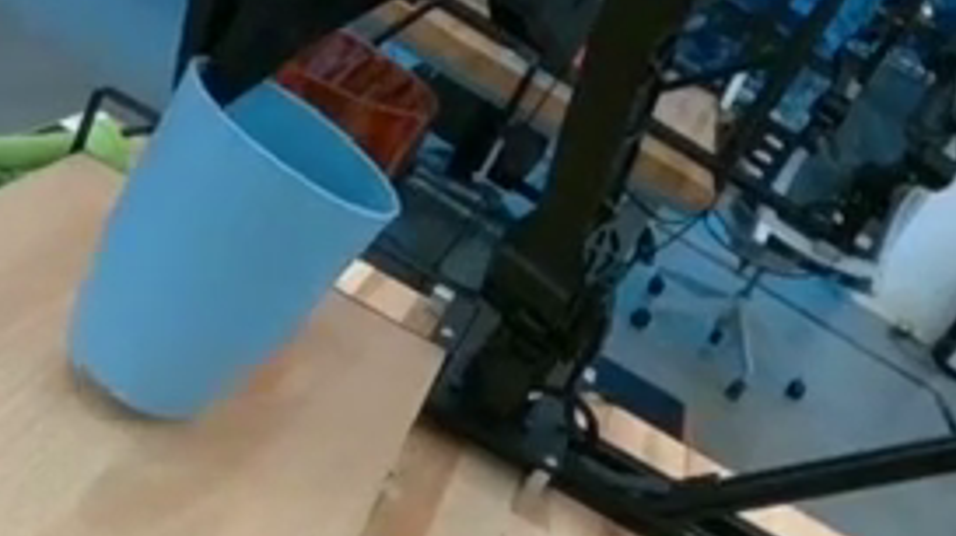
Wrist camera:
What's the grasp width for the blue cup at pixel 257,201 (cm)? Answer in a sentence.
The span of the blue cup at pixel 257,201 from edge to edge is 6.9 cm.

